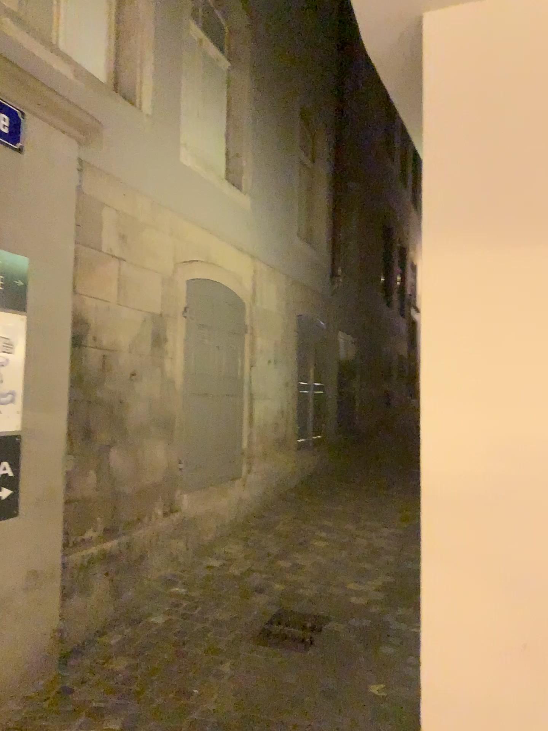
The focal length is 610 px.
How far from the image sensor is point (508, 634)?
7.03ft

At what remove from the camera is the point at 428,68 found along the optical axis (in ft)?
8.03

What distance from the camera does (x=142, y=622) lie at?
373cm

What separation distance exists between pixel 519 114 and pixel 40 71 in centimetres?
226

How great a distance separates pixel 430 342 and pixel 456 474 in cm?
50

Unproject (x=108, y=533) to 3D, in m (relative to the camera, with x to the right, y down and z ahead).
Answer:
(-1.02, 1.10, 3.80)

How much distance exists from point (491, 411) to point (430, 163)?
1006mm

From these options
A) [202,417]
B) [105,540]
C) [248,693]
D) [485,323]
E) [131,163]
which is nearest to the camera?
[485,323]

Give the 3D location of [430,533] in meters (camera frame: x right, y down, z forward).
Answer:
(0.58, 0.65, 2.25)

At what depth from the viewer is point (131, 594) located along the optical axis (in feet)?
13.1

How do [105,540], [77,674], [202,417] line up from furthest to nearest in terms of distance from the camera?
[202,417] → [105,540] → [77,674]

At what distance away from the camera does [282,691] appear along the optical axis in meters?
3.03

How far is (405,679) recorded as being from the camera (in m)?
3.07

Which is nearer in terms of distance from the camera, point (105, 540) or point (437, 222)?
point (437, 222)

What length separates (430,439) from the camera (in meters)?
2.29

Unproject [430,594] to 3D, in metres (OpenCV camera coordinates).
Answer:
(0.58, 0.87, 2.24)

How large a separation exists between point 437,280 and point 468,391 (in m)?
0.44

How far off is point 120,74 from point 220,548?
363 centimetres

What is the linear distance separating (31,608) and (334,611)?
1839mm

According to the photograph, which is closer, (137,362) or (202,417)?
(137,362)

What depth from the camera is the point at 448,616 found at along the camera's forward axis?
2.21m

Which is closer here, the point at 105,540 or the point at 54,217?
the point at 54,217

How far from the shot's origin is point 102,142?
3.75 m
